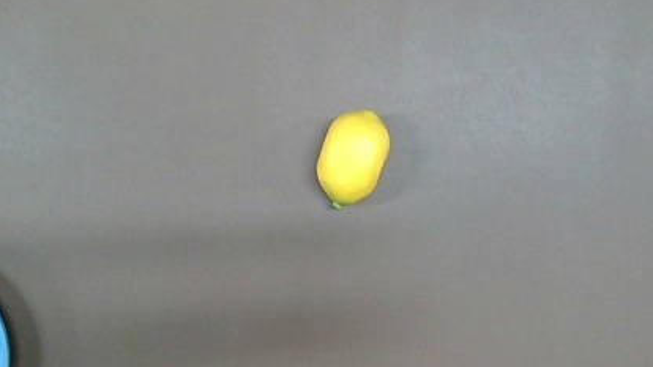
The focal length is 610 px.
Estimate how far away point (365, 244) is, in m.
0.602
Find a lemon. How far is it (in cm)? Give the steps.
Location: (355, 145)
Edge pixels: (334, 206), (369, 110)
Span in pixels = √((369 - 334)² + (206 - 110)²) = 102 px
Physical span ≈ 9.3 cm
Distance = focal length × physical span / span in pixels = 610 × 9.3 / 102 = 55.6 cm
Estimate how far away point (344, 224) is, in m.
0.600
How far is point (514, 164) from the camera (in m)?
0.593
